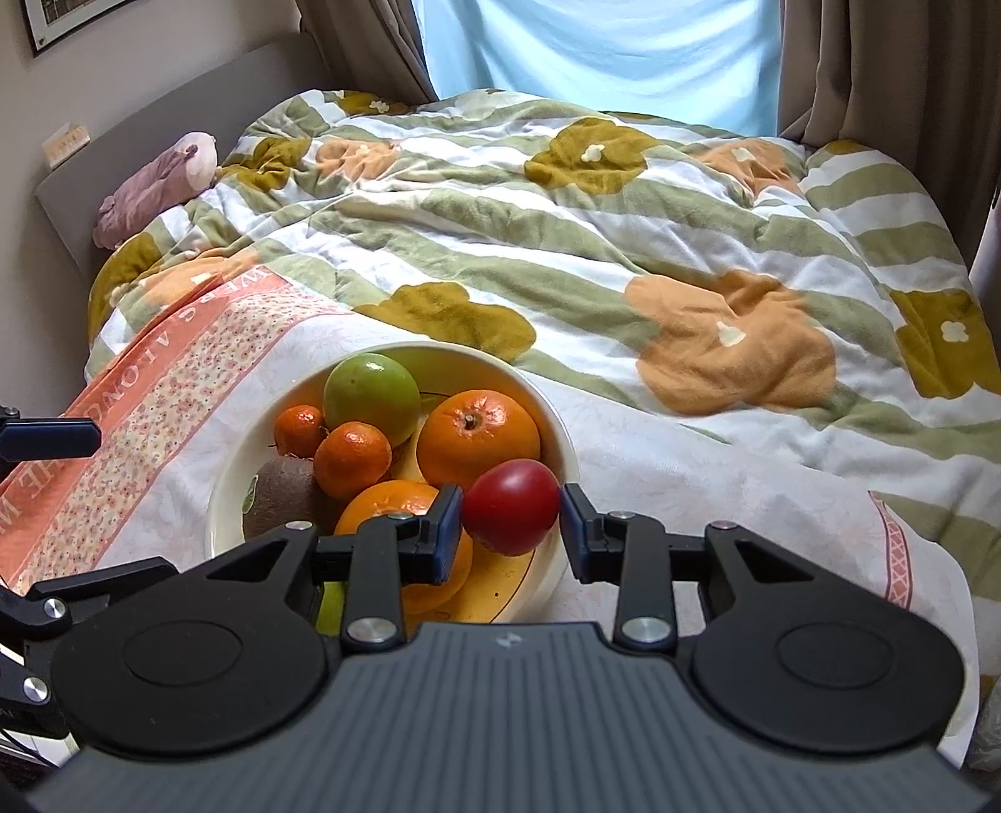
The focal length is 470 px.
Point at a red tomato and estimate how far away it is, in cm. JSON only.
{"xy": [512, 506], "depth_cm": 12.8}
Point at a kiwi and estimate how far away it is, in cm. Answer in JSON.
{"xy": [283, 492], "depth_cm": 20.3}
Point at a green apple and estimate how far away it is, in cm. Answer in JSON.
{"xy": [370, 388], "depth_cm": 23.2}
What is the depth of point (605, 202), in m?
0.701
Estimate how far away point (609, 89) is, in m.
1.161
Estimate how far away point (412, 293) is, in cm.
67.5
